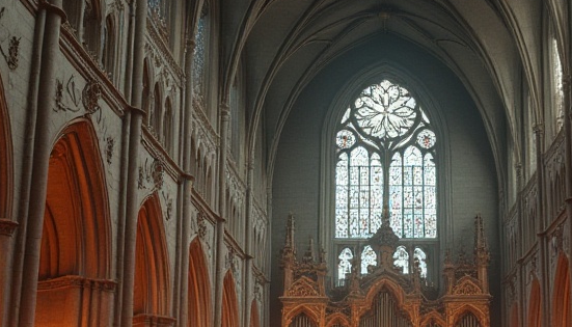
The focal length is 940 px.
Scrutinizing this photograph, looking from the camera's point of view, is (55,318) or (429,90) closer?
(55,318)

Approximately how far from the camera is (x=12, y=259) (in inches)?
658

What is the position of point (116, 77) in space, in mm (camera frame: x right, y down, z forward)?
(-4105, -2084, 23793)

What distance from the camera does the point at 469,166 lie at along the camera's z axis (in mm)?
48739

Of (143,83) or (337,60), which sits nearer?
(143,83)

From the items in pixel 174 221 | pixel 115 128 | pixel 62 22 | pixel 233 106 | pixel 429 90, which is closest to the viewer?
pixel 62 22

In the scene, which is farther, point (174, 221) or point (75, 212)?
point (174, 221)

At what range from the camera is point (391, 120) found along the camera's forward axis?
49678 mm

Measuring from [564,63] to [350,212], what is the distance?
19.8m

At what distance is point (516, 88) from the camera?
1656 inches

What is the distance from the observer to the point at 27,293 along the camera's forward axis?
16.7 m

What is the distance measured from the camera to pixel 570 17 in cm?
3149

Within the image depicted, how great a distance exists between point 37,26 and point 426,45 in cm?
3209

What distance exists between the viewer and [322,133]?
49720mm

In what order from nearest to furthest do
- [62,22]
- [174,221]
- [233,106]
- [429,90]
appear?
[62,22] → [174,221] → [233,106] → [429,90]

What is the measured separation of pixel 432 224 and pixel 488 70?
9.23m

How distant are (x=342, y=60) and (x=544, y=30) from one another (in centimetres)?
1500

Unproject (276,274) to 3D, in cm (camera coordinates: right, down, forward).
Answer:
(-46, 578, 4869)

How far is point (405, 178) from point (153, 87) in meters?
24.5

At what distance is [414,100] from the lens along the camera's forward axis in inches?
1957

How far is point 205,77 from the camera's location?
36.0m

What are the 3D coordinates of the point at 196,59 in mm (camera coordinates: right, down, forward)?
(-3129, -3674, 34398)

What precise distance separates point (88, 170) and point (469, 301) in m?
28.2
